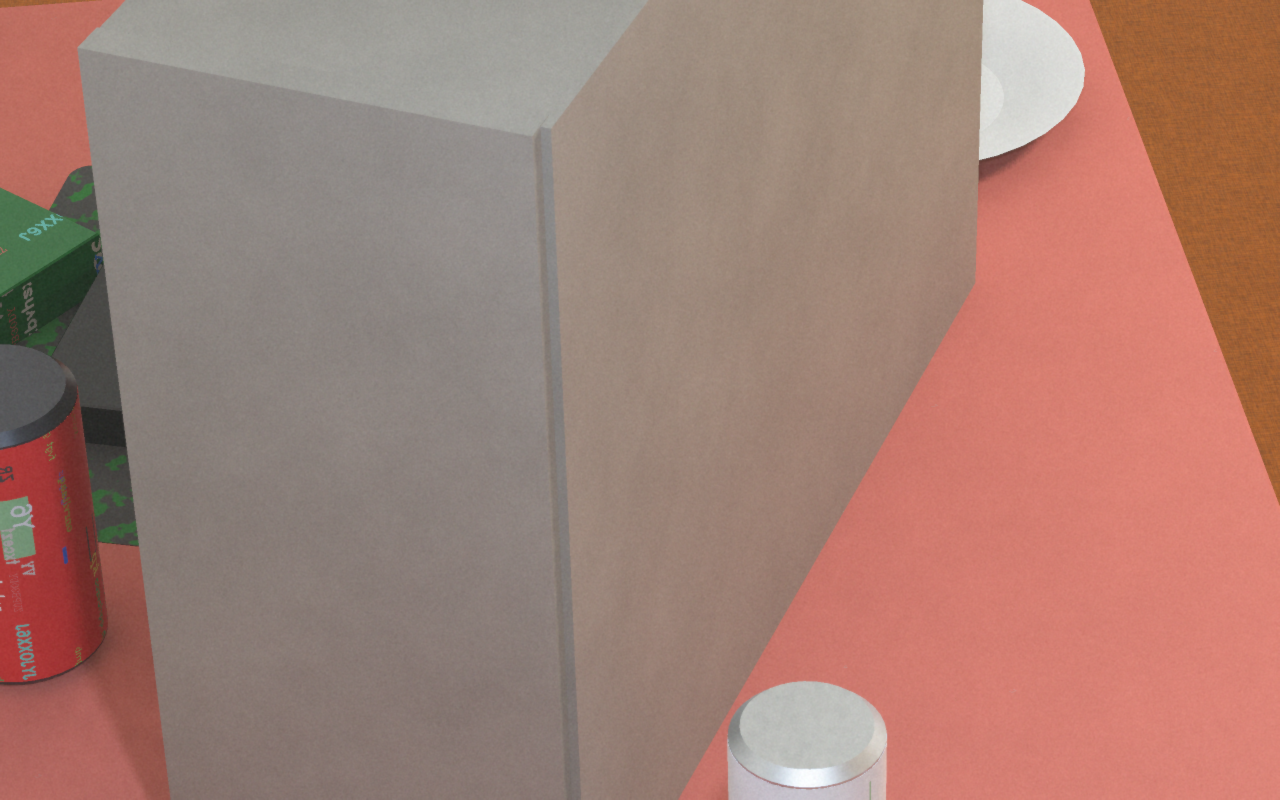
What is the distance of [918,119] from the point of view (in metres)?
1.66

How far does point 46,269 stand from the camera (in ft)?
5.85

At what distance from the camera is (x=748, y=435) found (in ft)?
5.01

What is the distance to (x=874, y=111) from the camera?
1599 mm

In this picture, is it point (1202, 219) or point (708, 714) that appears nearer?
point (708, 714)

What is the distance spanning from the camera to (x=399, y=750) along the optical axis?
1437 mm

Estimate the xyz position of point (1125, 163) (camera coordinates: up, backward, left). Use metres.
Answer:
(0.108, -1.880, -0.222)

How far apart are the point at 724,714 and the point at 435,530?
0.783 ft

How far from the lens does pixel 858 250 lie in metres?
1.62

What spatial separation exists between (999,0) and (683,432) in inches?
22.59

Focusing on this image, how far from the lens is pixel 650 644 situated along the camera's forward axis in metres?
1.47

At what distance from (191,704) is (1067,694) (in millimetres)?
345

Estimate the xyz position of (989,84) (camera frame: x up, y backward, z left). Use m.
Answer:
(0.148, -1.930, -0.164)

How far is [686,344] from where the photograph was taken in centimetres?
143.5

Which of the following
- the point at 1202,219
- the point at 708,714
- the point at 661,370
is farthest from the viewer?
the point at 1202,219

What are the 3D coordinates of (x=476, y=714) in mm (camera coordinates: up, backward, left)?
(-108, -1413, 56)

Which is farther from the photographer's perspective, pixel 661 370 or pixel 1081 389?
pixel 1081 389

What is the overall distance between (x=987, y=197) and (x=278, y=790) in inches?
21.06

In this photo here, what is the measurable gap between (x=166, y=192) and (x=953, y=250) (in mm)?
516

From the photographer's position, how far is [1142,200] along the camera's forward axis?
1.85 metres

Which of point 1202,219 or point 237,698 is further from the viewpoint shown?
point 1202,219

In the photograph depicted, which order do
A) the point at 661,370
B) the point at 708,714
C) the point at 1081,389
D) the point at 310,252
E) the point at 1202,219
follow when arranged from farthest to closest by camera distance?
1. the point at 1202,219
2. the point at 1081,389
3. the point at 708,714
4. the point at 661,370
5. the point at 310,252

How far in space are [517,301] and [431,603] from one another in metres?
0.14
